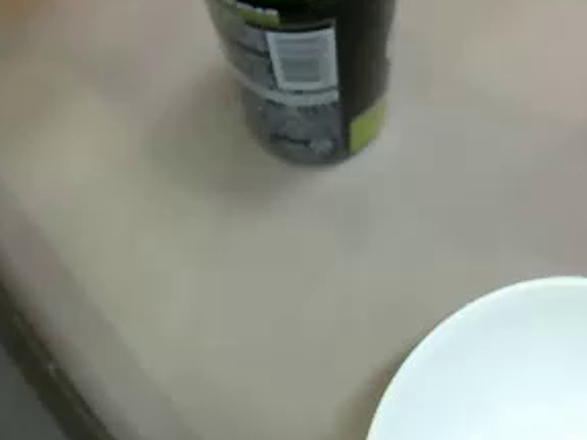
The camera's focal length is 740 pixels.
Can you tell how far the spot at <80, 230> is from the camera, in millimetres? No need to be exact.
The depth is 256 millimetres.
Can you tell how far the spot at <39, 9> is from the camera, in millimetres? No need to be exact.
The depth is 281 millimetres.
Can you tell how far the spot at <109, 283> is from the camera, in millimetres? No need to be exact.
The depth is 250 millimetres.
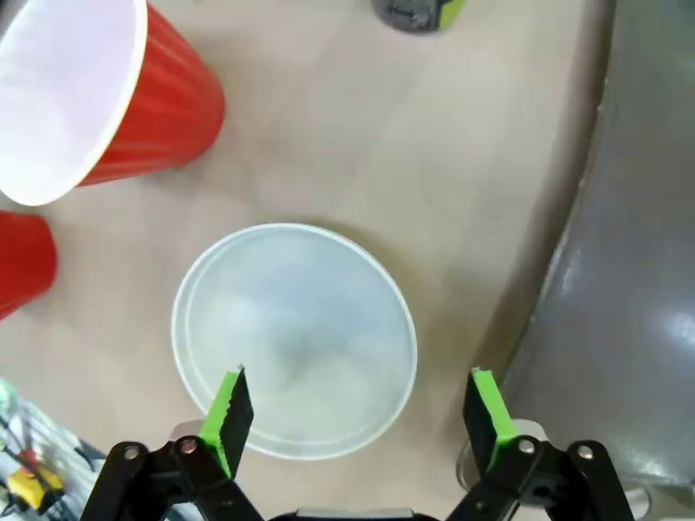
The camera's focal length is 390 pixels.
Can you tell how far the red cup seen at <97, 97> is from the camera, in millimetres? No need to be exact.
The depth is 98 millimetres.
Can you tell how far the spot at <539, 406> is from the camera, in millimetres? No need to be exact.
The depth is 204 millimetres.
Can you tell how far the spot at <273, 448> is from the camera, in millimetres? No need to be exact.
The depth is 179 millimetres.
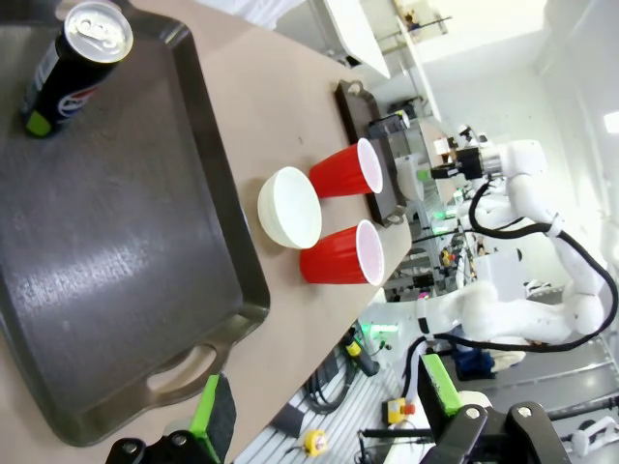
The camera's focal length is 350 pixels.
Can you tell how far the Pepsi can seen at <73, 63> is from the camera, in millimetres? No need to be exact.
The depth is 158 millimetres.
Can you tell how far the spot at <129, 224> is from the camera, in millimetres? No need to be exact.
The depth is 290 millimetres.
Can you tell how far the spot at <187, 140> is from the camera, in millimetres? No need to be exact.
The depth is 372 millimetres.
